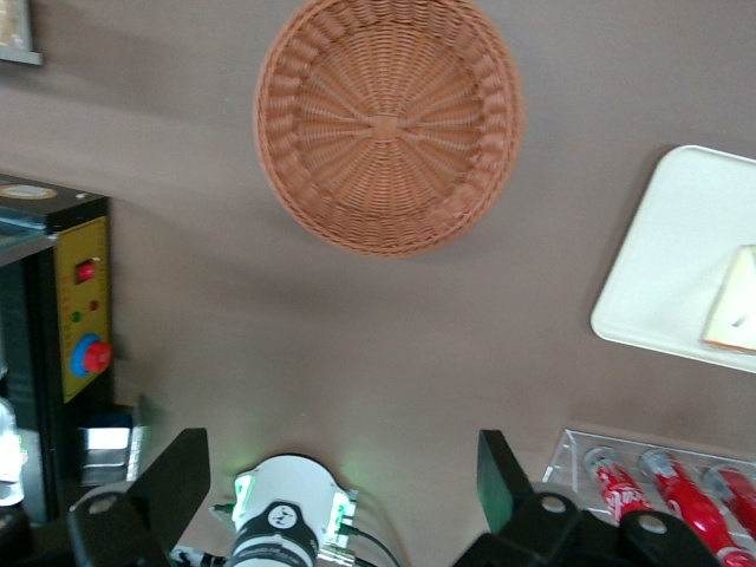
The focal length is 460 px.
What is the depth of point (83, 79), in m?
0.545
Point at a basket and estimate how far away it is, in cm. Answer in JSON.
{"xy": [390, 118], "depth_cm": 53.4}
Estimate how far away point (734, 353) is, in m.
0.642
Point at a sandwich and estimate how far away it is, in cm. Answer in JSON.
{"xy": [736, 300], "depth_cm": 61.1}
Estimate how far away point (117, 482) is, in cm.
67.8
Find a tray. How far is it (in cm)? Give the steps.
Pixel: (673, 259)
Opposite edges: (671, 353), (717, 151)
Size in the image = sqrt((717 - 671)**2 + (353 - 151)**2) = 207 px
Physical size ~ 27.3 cm
Depth = focal length * physical size / size in the image = 460 * 27.3 / 207 = 60.7 cm
